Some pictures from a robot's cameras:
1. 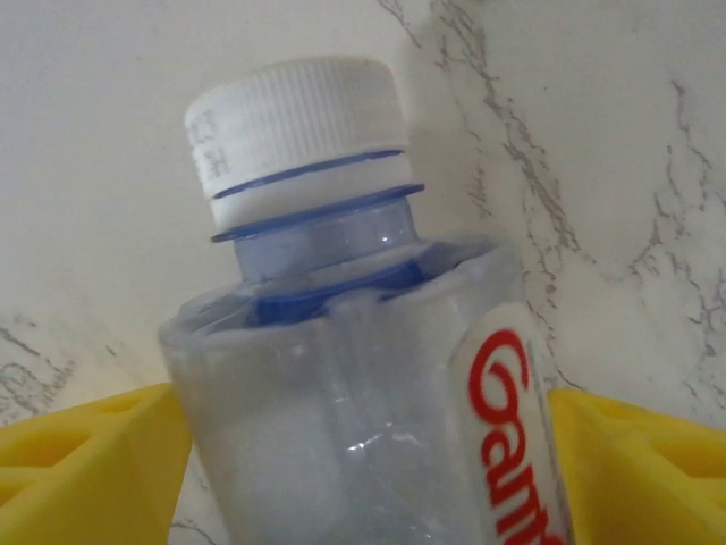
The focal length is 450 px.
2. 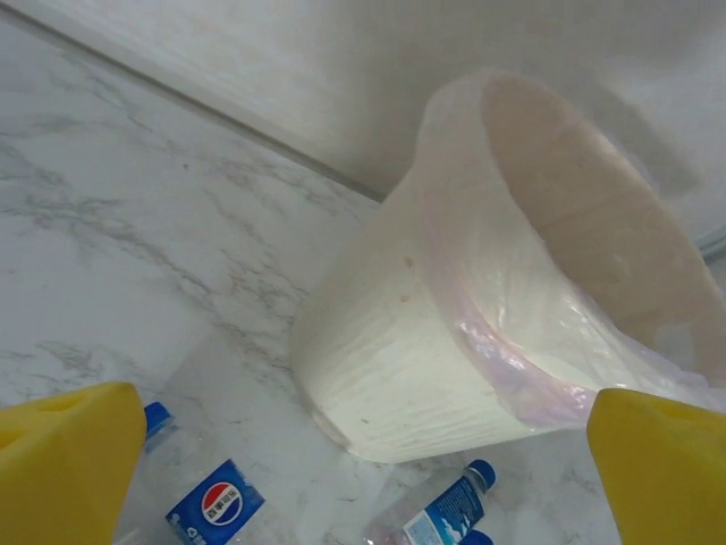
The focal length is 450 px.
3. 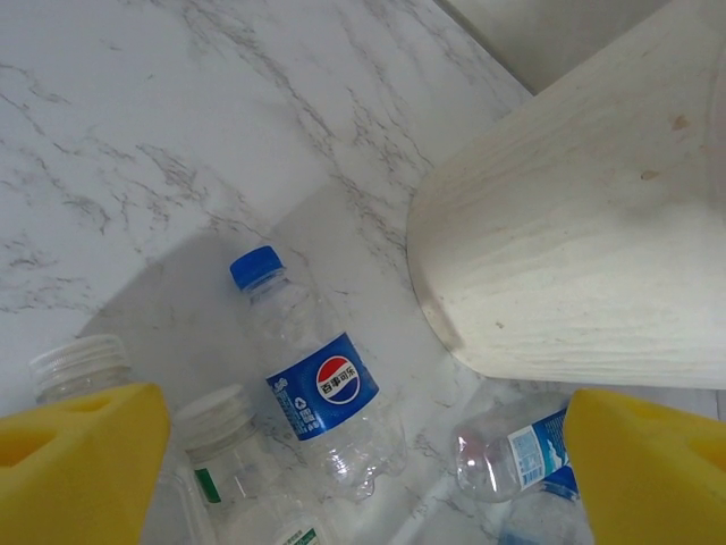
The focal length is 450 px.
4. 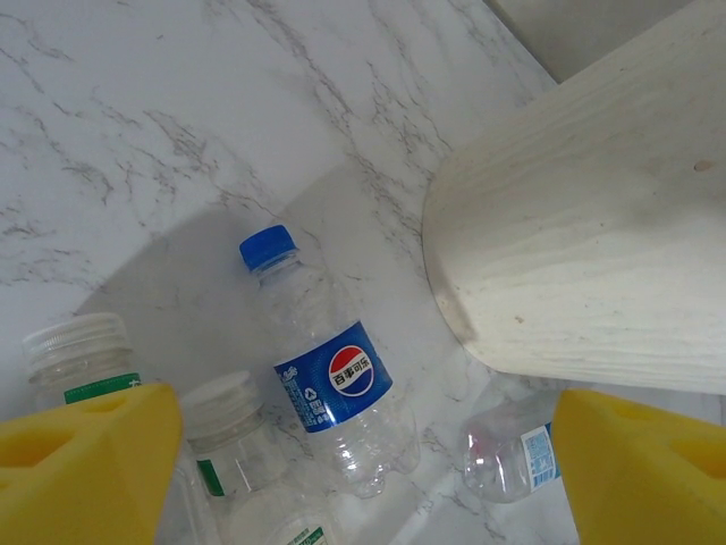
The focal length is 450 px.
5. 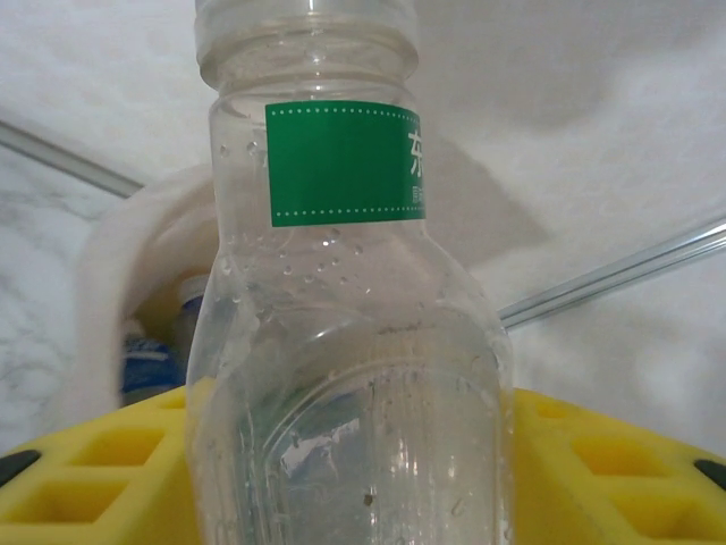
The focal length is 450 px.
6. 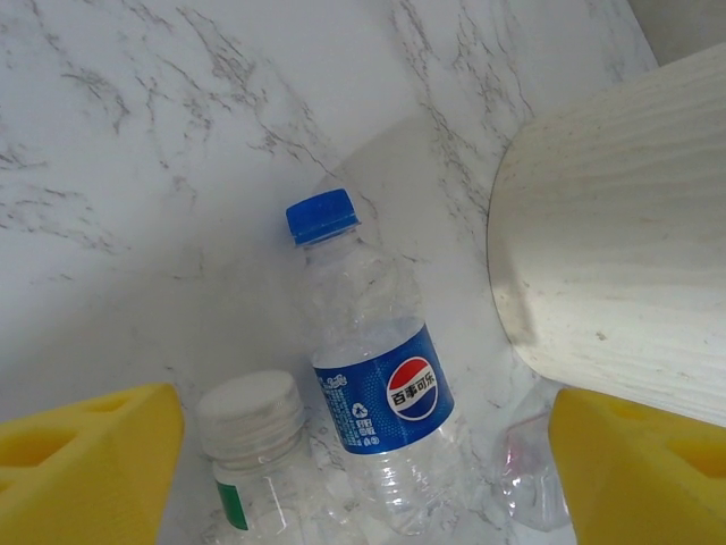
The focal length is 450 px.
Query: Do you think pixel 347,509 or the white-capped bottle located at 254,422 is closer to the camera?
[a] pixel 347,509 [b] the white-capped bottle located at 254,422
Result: b
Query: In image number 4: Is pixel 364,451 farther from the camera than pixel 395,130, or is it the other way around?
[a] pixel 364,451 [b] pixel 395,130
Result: b
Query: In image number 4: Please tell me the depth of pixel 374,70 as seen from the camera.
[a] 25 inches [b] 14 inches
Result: b
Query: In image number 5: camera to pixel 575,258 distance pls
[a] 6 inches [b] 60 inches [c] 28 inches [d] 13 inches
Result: c
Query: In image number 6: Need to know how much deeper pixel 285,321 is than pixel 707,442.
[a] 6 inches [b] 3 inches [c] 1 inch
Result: a
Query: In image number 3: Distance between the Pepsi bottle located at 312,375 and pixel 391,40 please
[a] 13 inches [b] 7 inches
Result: a
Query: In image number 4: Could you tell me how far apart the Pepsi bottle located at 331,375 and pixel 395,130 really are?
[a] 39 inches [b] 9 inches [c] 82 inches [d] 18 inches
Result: b
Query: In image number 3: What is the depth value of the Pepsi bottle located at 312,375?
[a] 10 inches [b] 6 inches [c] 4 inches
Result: a
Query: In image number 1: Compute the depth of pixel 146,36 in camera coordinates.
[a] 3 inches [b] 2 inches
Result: a
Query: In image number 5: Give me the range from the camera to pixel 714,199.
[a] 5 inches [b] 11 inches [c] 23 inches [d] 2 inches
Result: c
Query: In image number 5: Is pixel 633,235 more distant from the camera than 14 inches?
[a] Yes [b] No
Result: a
